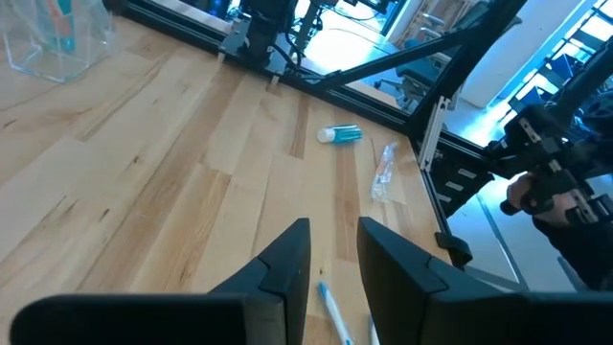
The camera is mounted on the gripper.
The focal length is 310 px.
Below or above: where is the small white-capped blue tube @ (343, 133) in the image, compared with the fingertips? In the image, the small white-capped blue tube @ (343, 133) is above the fingertips.
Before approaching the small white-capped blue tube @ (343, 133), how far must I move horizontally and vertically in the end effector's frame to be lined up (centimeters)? Aligning the claw with the small white-capped blue tube @ (343, 133) in the gripper's frame takes 4.7 cm right and 5.8 cm down.
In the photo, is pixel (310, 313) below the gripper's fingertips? Yes.
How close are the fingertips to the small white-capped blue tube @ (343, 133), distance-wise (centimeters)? The distance from the fingertips to the small white-capped blue tube @ (343, 133) is 42.9 cm.
